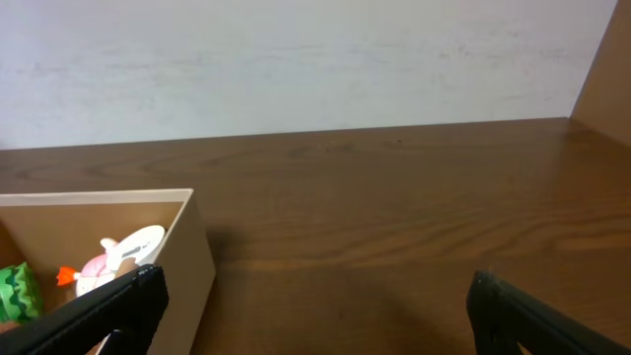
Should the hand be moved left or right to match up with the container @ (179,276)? left
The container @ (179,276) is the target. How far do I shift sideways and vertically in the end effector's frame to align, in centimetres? left 9.8 centimetres, down 9.4 centimetres
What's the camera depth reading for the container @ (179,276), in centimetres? ~23.5 centimetres
